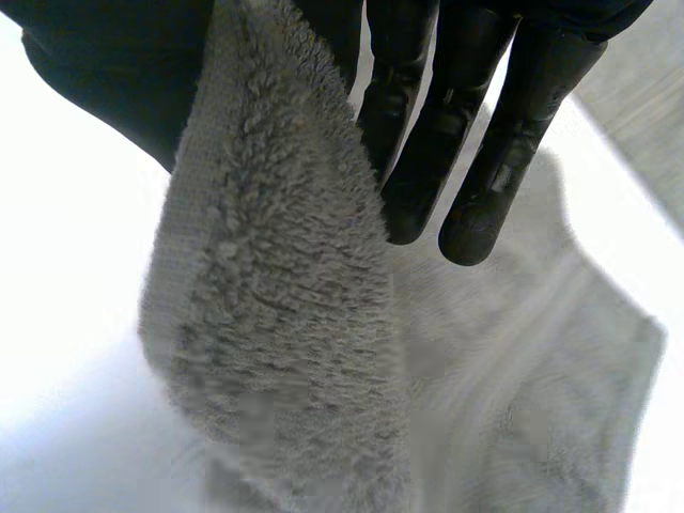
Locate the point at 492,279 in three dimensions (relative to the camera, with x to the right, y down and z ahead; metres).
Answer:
(0.099, 0.017, 0.270)

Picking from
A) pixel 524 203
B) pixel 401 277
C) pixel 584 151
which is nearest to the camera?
pixel 401 277

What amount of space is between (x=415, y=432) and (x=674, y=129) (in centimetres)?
57.1

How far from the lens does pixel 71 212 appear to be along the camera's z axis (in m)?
0.169

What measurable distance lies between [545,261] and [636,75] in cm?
41.7

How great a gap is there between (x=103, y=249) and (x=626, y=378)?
0.330m

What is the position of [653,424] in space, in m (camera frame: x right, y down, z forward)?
(0.209, 0.114, 0.277)

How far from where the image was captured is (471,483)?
188 mm

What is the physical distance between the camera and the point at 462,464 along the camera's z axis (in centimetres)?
19.1

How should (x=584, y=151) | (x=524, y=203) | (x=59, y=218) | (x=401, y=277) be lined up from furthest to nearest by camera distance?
(x=584, y=151), (x=524, y=203), (x=401, y=277), (x=59, y=218)

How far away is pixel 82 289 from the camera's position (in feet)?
0.537

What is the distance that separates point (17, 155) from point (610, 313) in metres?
0.384

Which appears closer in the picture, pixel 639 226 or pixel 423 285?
pixel 423 285

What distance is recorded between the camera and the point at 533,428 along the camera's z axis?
22.4cm

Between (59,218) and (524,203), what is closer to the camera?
(59,218)

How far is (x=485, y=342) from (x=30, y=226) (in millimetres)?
226

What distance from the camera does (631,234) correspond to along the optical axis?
1.423 ft

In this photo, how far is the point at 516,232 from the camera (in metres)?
0.315

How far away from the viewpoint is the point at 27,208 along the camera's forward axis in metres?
0.164

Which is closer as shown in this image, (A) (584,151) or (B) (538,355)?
(B) (538,355)

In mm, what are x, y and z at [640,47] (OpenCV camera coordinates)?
(396, -269, 547)

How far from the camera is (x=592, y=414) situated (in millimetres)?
252
